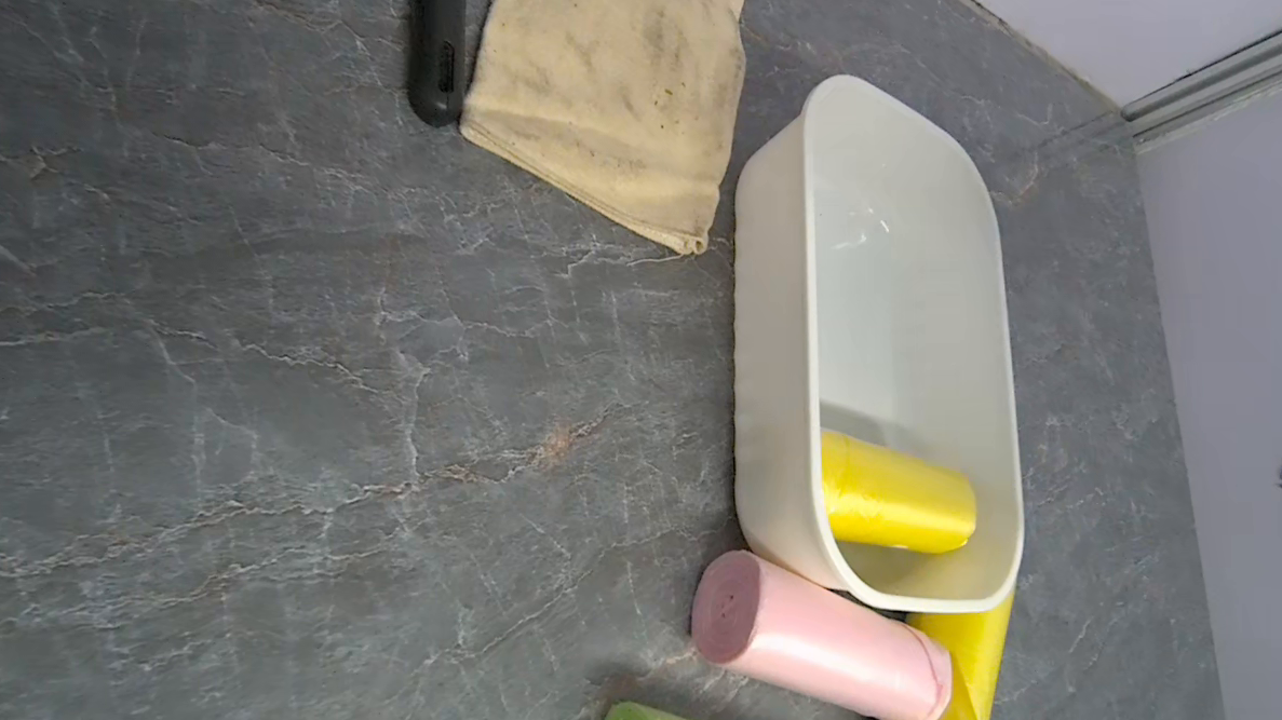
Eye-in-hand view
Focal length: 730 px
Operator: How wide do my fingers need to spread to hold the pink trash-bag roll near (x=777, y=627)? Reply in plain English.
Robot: From the image, the width of the pink trash-bag roll near (x=777, y=627) is estimated at 44 mm.
